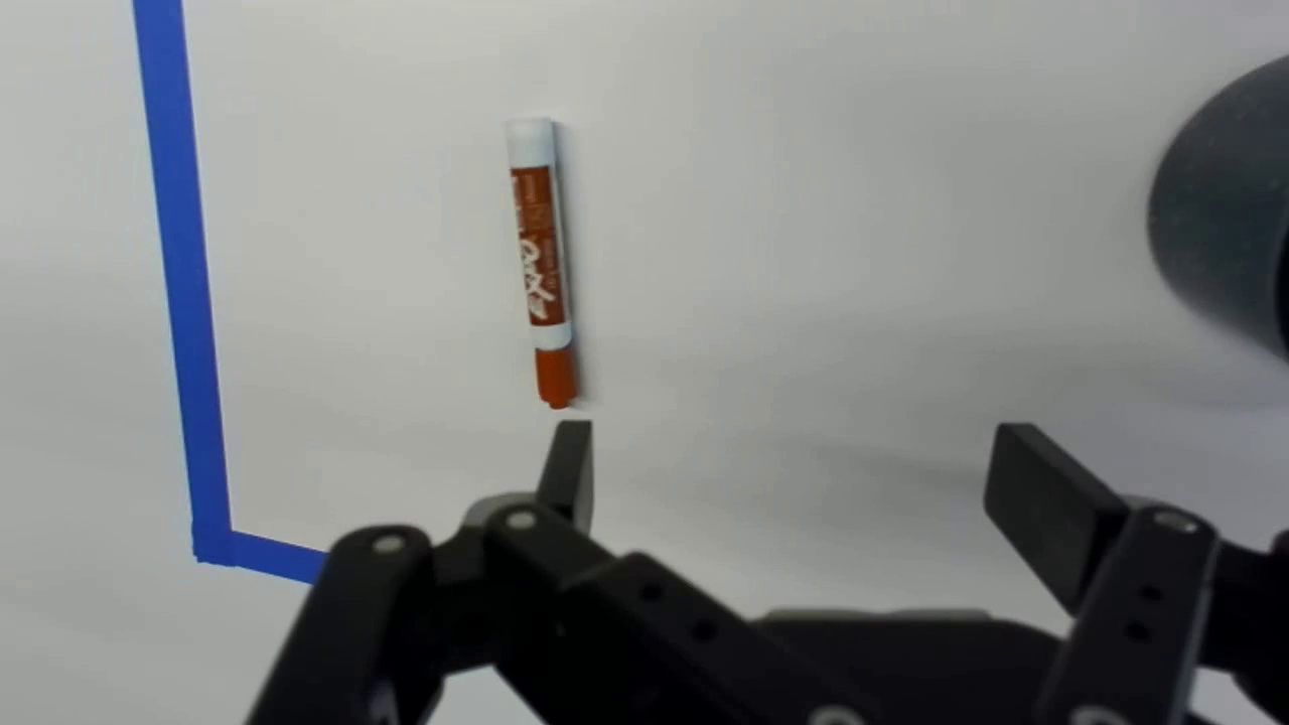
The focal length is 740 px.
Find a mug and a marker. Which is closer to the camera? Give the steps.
Mug: pixel (1223, 211), depth ~ 21.4 cm
Marker: pixel (543, 248), depth ~ 30.1 cm
Comparison: 21.4 < 30.1
Closer: mug
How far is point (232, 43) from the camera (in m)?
0.310
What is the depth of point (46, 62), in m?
0.329
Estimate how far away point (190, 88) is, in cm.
32.0
